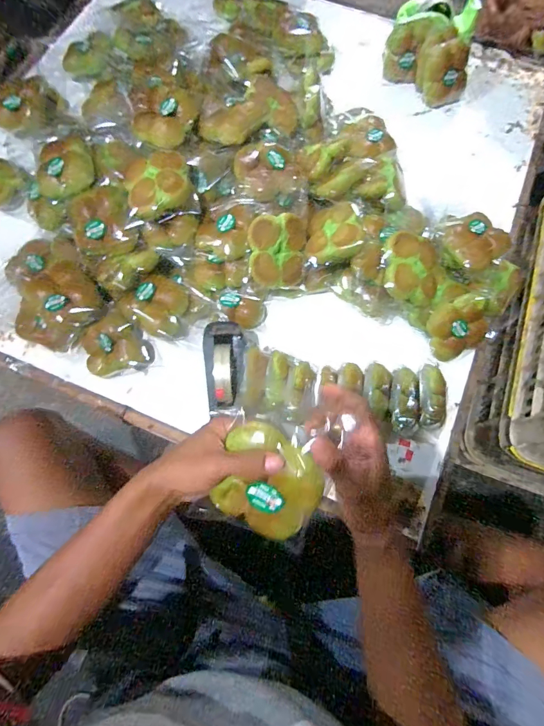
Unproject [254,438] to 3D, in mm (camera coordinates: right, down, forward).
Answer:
(-17, 75, 359)

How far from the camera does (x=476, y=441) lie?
739 millimetres

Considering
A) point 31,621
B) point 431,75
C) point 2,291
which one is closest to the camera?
point 31,621

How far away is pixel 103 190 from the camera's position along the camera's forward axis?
632 millimetres

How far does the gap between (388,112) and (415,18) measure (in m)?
0.176

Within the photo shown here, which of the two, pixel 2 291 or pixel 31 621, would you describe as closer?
pixel 31 621

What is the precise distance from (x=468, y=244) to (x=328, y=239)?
0.255 metres

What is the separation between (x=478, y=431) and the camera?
73.9 centimetres

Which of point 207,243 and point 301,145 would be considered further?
point 301,145

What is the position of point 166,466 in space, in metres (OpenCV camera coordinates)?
(-0.102, 0.101, 0.352)

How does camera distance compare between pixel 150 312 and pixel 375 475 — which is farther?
pixel 150 312

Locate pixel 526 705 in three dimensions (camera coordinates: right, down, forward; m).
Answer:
(0.255, 0.342, 0.361)

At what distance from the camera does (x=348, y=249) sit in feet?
2.053

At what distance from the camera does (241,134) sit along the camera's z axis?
663 millimetres

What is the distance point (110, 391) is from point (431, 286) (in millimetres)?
608

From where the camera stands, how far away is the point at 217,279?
0.685 meters

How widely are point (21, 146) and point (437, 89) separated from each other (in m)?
0.968

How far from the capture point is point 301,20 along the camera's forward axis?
2.810 ft

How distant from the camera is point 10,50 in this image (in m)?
0.890

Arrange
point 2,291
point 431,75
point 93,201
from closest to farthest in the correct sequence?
point 93,201 < point 2,291 < point 431,75

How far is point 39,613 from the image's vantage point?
33.1 centimetres

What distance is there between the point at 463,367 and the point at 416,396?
0.159 m

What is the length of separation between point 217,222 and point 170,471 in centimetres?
46.6
